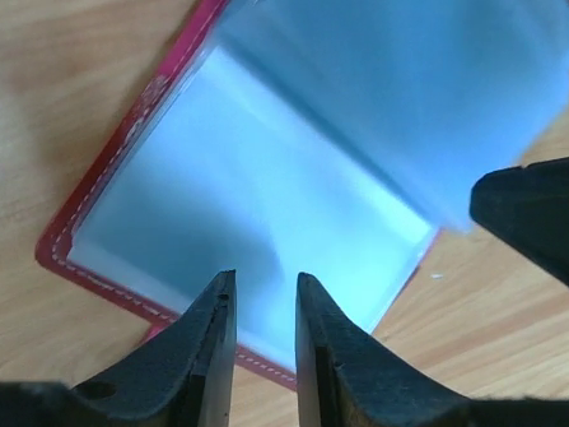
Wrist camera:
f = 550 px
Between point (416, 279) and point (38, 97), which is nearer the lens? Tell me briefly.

Point (38, 97), by the look of it.

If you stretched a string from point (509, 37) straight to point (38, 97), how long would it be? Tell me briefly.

13 cm

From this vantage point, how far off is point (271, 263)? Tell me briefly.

About 16 cm from the camera.

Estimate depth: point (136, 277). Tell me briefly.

About 15 cm from the camera.

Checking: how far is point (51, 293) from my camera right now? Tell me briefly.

Roughly 15 cm from the viewpoint.

